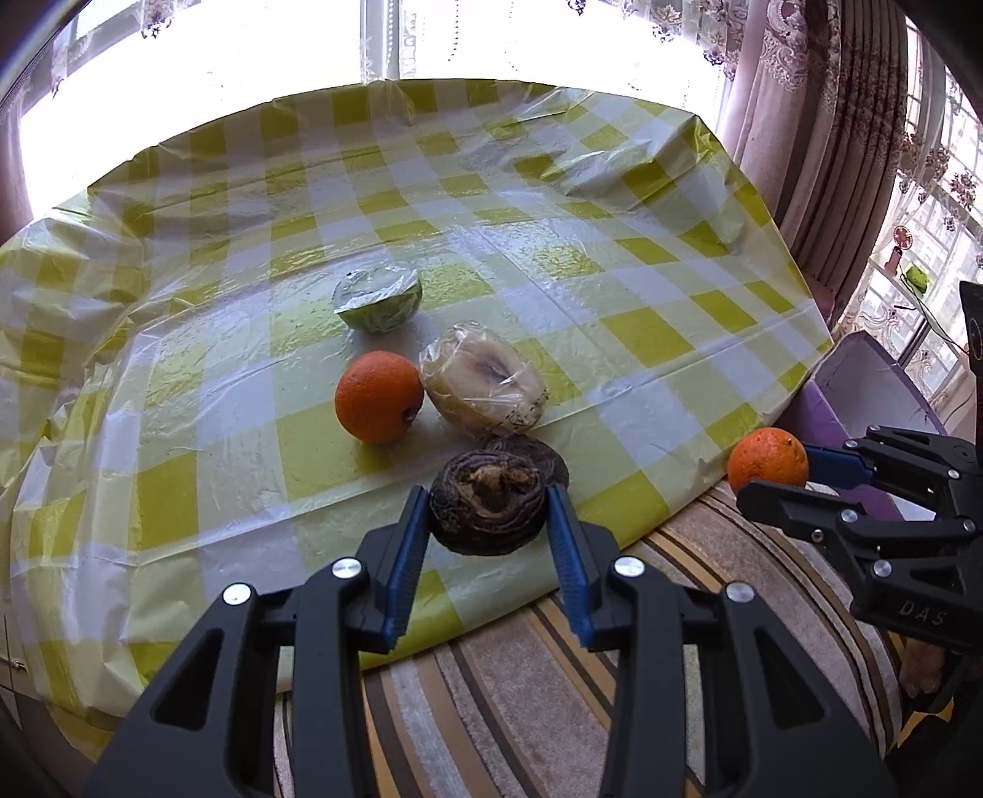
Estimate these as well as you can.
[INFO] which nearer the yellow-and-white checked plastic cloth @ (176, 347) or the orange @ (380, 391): The orange.
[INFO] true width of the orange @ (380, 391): 1.5 in.
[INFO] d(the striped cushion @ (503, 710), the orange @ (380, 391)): 5.5 in.
